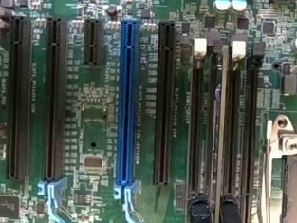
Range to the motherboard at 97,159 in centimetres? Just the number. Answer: 21.6
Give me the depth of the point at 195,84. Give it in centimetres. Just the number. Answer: 20.7
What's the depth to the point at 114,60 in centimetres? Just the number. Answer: 21.4
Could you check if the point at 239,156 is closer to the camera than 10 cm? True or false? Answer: False.
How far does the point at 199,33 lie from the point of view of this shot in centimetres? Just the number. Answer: 20.9
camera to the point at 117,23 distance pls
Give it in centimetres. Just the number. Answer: 21.3
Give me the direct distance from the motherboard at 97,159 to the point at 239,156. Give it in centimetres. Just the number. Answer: 8.1
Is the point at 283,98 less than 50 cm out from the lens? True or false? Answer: True.
